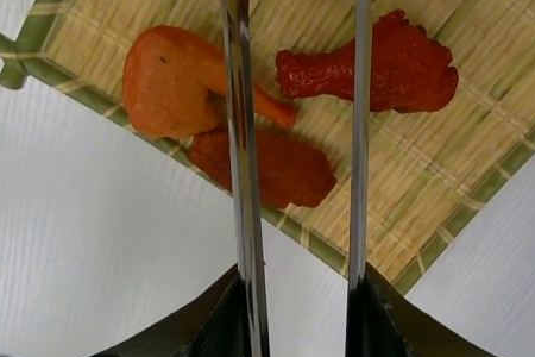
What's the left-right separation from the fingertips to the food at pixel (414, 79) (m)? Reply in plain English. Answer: 0.043 meters right, approximately.
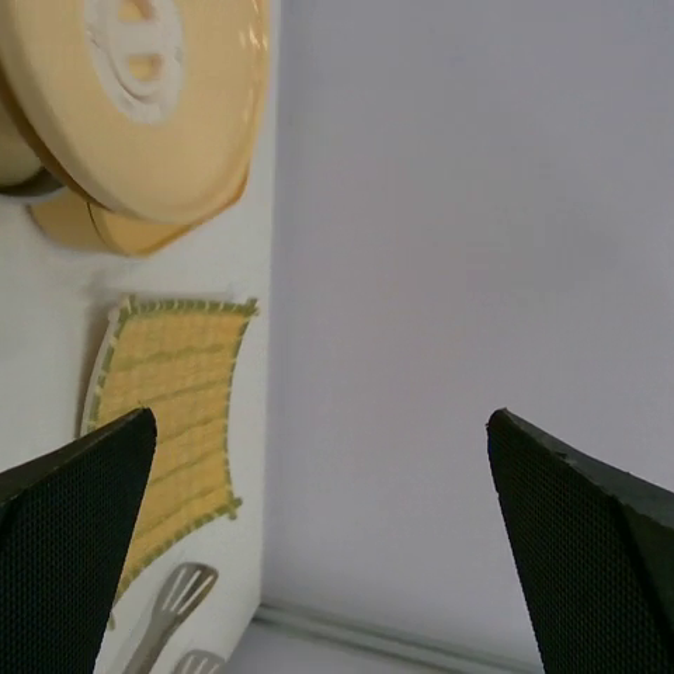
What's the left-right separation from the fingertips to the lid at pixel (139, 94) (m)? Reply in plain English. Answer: 0.046 meters left, approximately.
